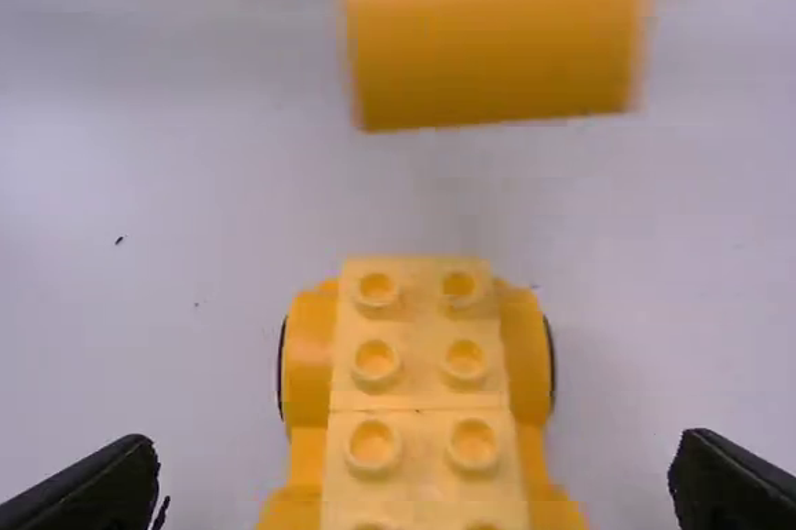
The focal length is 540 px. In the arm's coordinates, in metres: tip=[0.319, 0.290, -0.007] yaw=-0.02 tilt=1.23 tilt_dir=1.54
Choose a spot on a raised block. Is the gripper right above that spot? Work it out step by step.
Raised block: at (495, 25)
Spot straight below the gripper: (418, 463)
Gap right in the picture ≈ 0.007 m
Gap up in the picture ≈ 0.020 m
Picture right, in the arm's axes = (cos(yaw), sin(yaw)) = (cos(-0.02), sin(-0.02)) = (1.000, -0.020)
Picture up, in the arm's axes = (-sin(yaw), cos(yaw)) = (0.020, 1.000)
Move = gap right × picture right + gap up × picture up = 0.007 × (1.000, -0.020) + 0.020 × (0.020, 1.000) = (0.007, 0.020) m
New position = tip + move = (0.319, 0.290) + (0.007, 0.020) = (0.326, 0.310) m
Length of the move = √(0.007² + 0.020²) = 0.021 m
Lined up (within 0.02 m)? 0.021 ≥ 0.02, so no
